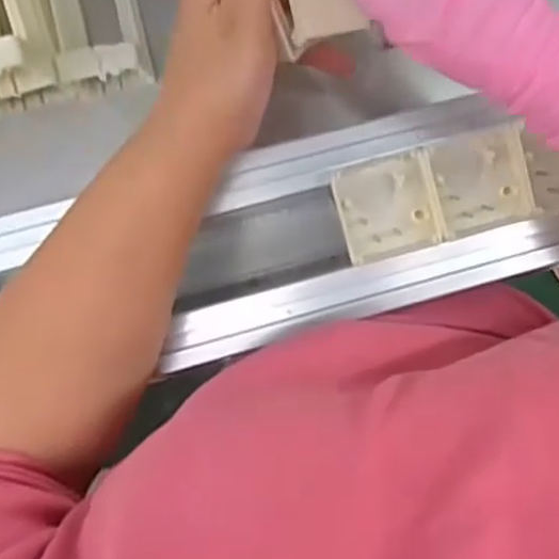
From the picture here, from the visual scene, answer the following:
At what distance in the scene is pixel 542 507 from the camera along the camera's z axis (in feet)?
0.736

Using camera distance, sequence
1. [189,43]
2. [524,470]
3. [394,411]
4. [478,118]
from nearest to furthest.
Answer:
[524,470] → [394,411] → [189,43] → [478,118]

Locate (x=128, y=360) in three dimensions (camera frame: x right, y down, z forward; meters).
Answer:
(-0.065, 0.034, 0.344)

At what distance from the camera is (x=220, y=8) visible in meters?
0.308

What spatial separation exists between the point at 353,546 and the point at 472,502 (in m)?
0.039

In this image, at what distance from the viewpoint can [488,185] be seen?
391mm

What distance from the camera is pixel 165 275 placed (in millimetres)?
345

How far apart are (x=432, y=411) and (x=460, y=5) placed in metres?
0.155

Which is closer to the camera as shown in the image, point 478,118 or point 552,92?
point 552,92

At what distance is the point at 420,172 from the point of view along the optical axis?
1.238 feet

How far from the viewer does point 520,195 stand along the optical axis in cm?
38.5

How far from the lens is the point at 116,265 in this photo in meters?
0.325

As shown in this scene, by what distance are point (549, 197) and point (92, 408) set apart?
24.9 cm

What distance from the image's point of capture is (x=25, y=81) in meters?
0.463

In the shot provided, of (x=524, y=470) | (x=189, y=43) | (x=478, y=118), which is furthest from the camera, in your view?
(x=478, y=118)

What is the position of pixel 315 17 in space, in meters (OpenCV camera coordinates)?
(0.017, -0.122, 0.332)

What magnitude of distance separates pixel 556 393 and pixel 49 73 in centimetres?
35.8

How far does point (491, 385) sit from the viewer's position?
0.271 metres

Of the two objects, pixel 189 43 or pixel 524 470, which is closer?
pixel 524 470

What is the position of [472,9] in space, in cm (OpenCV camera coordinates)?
(7.5, -10.6, 27.2)

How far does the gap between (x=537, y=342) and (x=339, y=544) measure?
5.11 inches

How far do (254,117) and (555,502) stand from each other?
0.199 m
